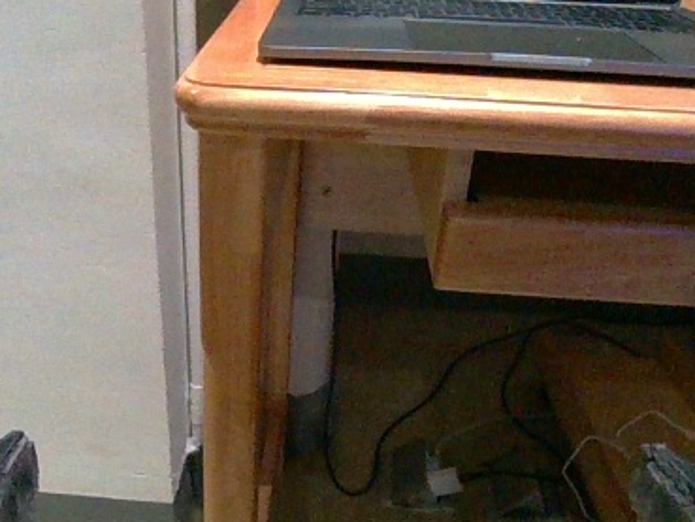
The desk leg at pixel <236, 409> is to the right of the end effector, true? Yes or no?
no

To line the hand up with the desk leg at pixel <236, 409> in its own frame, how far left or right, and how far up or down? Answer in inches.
It's 1.1 in to the left and 9.2 in down.

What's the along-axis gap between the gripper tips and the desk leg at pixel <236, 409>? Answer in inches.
12.4 in in the pointing direction.

